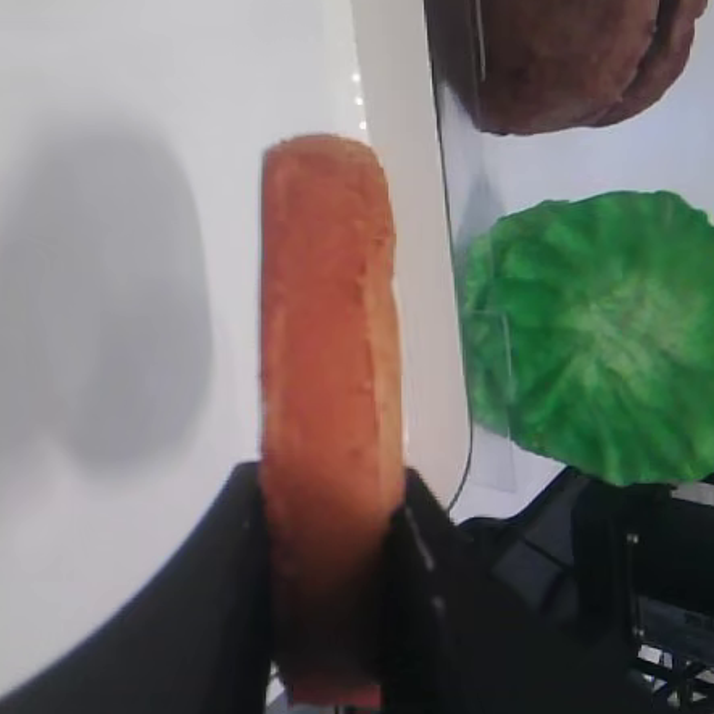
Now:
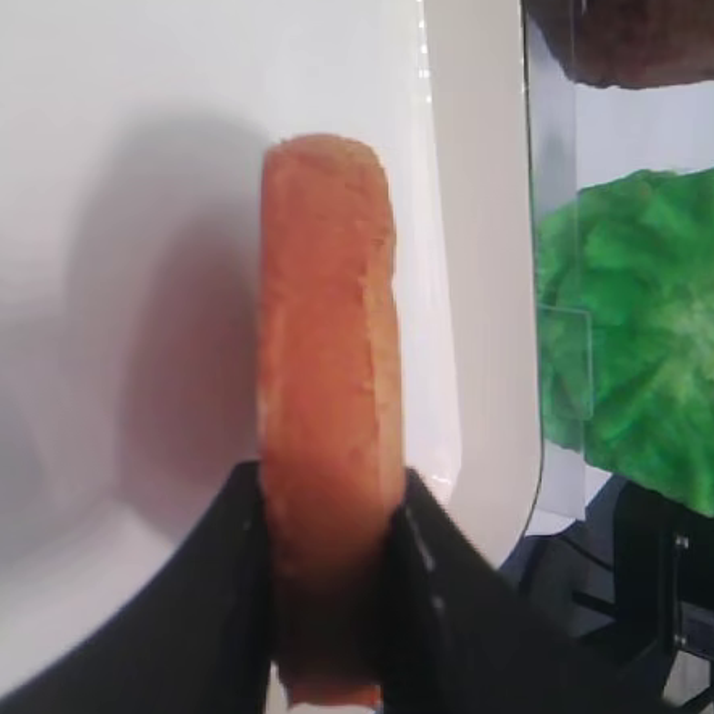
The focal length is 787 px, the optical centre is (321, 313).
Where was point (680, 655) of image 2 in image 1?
[641, 647]
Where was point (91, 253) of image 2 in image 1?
[109, 247]
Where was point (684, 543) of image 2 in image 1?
[634, 539]
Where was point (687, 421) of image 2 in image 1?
[595, 405]
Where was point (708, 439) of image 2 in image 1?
[613, 419]
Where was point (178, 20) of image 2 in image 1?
[171, 86]
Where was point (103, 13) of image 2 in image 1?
[119, 83]
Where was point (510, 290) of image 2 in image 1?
[437, 293]
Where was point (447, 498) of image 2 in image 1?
hidden
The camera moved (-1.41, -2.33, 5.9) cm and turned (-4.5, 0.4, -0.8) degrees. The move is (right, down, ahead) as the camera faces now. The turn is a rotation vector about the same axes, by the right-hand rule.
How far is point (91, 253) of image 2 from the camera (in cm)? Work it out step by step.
Match in image 1: (109, 247)
Lens distortion: small
With the camera's turn undone = (109, 247) rotated by (4.5, -0.4, 0.8) degrees = (102, 181)
Shift in y = 181 - 253 = -72 px
Pixels from centre = 181 - 313 = -132 px
Depth = (focal length * move down - pixels from centre * move ahead) / shift = (787 * (-2.33) - (-132) * 5.9) / (-72) = (-1833.71 - (-778.8)) / (-72) = -1054.91 / (-72) = 14.7 cm
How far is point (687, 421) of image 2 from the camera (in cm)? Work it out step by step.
Match in image 1: (595, 405)
Lens distortion: small
With the camera's turn undone = (595, 405) rotated by (4.5, -0.4, 0.8) degrees = (586, 346)
Shift in x = 586 - 687 = -101 px
Pixels from centre = 586 - 321 = 265 px
Depth = (focal length * move right - pixels from centre * move ahead) / shift = (787 * (-1.41) - 265 * 5.9) / (-101) = (-1109.67 - 1563.5) / (-101) = -2673.17 / (-101) = 26.5 cm
